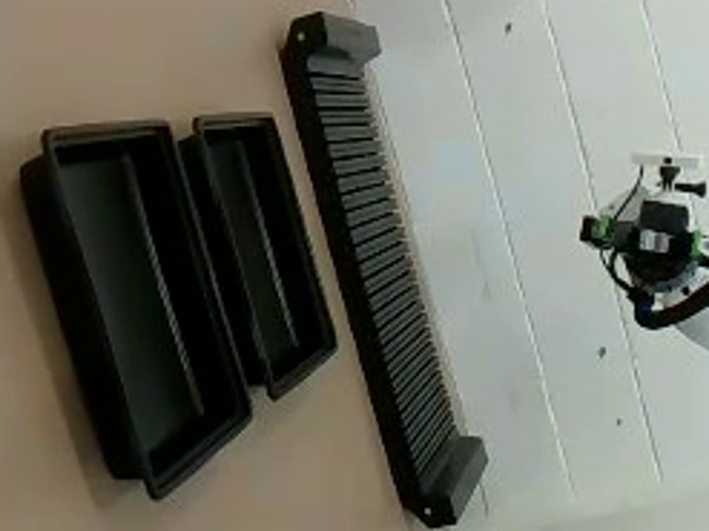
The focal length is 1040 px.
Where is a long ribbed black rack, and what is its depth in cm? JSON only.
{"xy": [380, 276], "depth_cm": 94.8}
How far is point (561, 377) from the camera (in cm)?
213.6
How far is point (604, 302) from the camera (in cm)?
209.5
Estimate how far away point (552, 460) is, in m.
2.153
